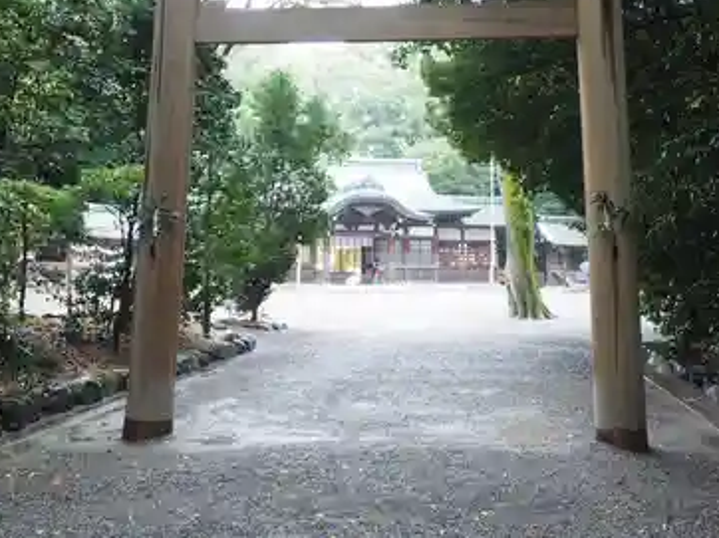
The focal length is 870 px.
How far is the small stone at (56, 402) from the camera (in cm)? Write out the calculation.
Endpoints: (42, 401), (75, 401)
True size ≈ 22.9 cm
Apparent size = 75 - 42 = 33 px
Distance = focal length * true size / apparent size = 870 * 22.9 / 33 = 603.7 cm
